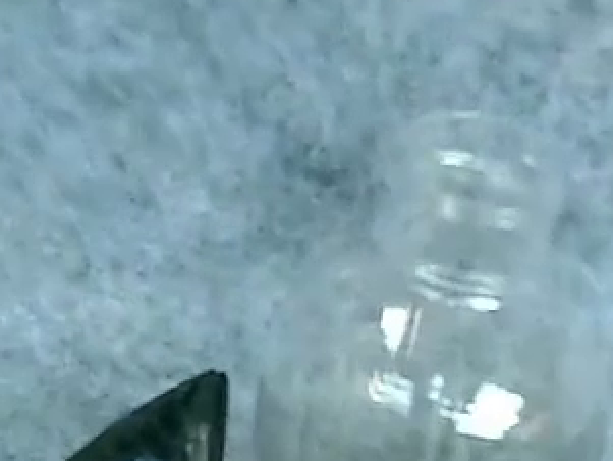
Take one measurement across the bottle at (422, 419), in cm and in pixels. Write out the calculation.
Actual span ~ 4.9 cm
Endpoints: (258, 408), (601, 432)
Apparent span = sqrt((601 - 258)**2 + (432 - 408)**2) = 344 px
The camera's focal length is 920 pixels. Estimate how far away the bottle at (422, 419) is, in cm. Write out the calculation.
Distance from the camera = focal length * actual span / apparent span = 920 * 4.9 / 344 = 13.1 cm
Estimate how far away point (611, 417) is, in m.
0.132
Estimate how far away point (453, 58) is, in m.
0.110
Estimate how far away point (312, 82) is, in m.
0.113
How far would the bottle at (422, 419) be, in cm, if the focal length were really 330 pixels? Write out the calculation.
Distance from the camera = focal length * actual span / apparent span = 330 * 4.9 / 344 = 4.7 cm
